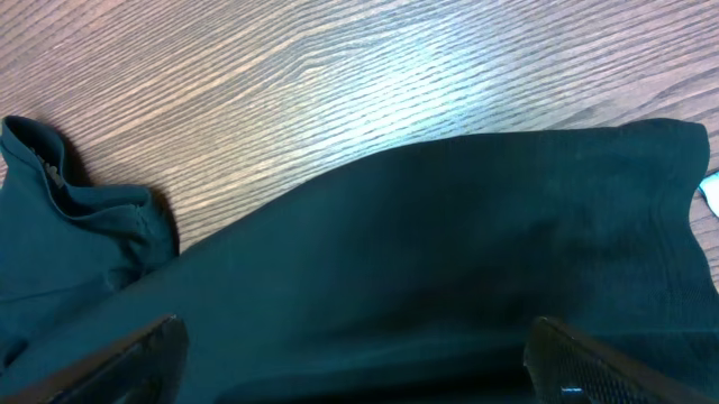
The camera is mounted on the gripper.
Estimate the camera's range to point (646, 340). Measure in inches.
7.8 inches
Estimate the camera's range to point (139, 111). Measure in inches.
10.4 inches
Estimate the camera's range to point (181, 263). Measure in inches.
9.2 inches
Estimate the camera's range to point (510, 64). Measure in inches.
8.3 inches
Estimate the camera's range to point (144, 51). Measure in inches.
10.2 inches
